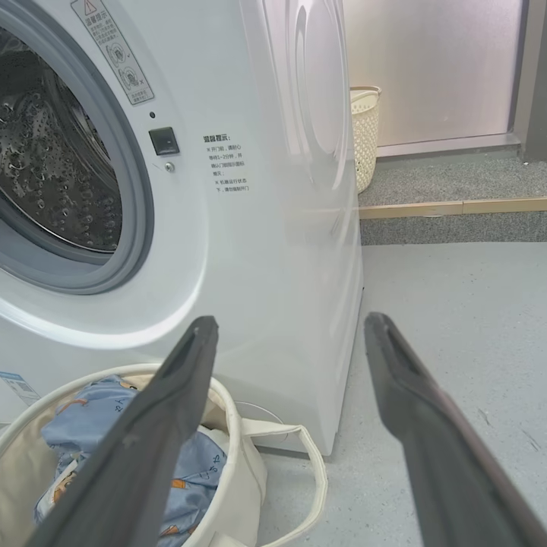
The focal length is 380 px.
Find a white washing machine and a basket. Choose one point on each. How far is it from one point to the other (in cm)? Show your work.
White washing machine: pixel (47, 162), depth ≈ 56.6 cm
Basket: pixel (365, 93), depth ≈ 90.9 cm
Gap in the image plane ≈ 61.4 cm
Depth gap = 90.9 - 56.6 = 34.3 cm
Total distance = √(gap in the image plane² + depth gap²) = √(61.4² + 34.3²) = 70.3 cm
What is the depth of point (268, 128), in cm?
28.7
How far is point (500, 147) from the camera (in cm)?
113.0
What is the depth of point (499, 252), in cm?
90.2
